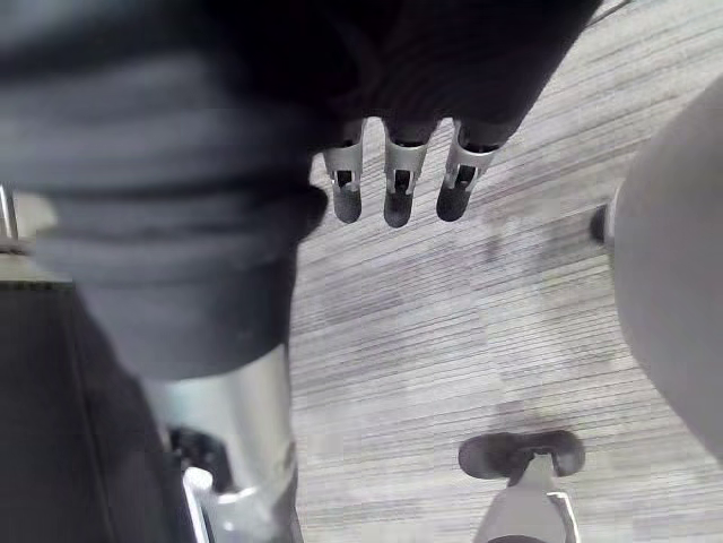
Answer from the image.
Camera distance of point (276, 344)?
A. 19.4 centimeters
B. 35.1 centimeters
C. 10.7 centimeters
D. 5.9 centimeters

C

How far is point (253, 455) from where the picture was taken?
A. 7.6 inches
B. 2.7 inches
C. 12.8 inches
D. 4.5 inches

D

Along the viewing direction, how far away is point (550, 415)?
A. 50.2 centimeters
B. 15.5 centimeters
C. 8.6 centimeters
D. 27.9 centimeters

A

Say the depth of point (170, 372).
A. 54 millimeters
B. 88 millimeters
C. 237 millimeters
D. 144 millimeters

B

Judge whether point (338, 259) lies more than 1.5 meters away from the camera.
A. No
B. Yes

A

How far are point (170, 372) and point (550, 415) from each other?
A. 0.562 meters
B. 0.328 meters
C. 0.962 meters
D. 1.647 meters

A

